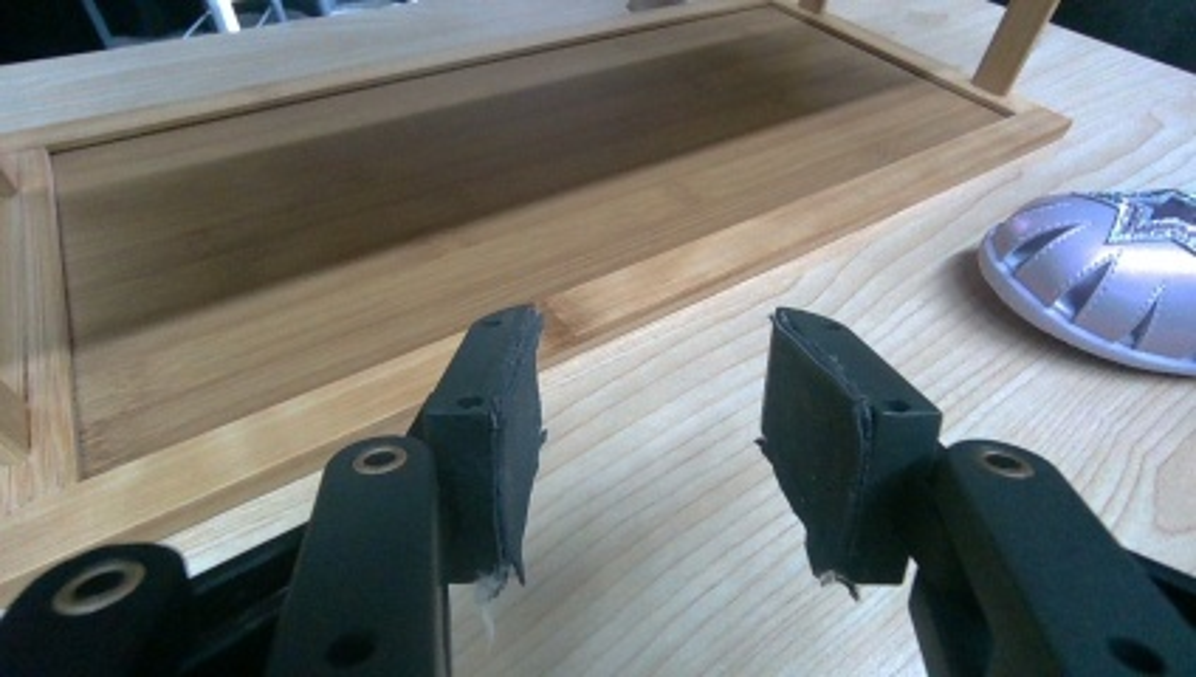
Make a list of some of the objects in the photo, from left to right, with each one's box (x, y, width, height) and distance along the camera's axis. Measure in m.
1. wooden tray: [0, 0, 1066, 598], 0.209 m
2. purple shoe: [979, 189, 217, 186], 0.196 m

